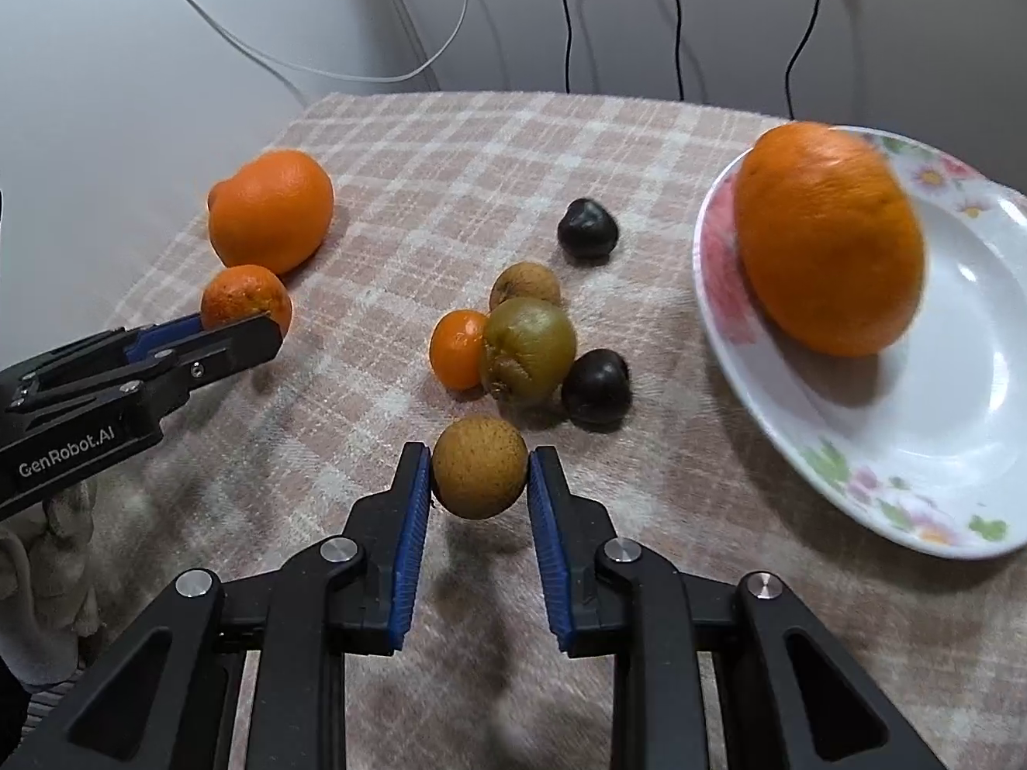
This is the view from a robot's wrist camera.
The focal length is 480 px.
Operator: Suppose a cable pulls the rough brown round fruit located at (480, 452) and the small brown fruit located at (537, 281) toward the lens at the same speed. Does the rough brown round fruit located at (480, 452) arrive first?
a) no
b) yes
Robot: b) yes
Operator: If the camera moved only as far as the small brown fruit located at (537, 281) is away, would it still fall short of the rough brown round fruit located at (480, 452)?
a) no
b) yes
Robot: a) no
